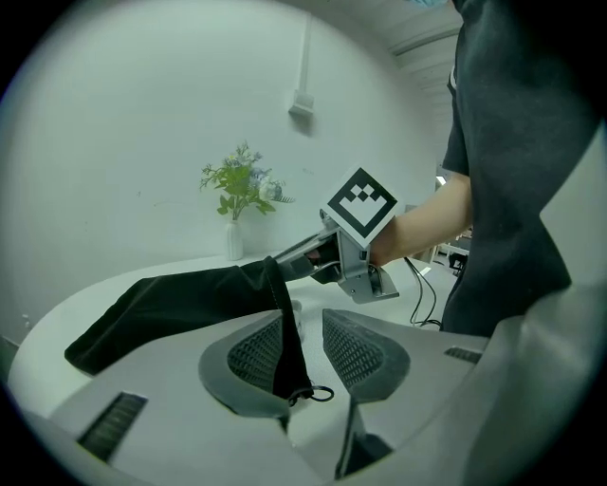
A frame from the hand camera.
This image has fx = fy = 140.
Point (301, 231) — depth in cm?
About 60.3 cm.

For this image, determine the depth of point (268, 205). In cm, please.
Somewhere near 40.6 cm.

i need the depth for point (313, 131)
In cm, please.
Roughly 51.2 cm from the viewpoint.

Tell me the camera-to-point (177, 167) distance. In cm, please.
33.1 cm or so.

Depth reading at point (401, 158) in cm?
Looks like 84.7 cm.

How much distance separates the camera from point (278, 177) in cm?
Estimated at 50.0 cm.

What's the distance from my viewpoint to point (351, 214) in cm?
It's roughly 13.9 cm from the lens.

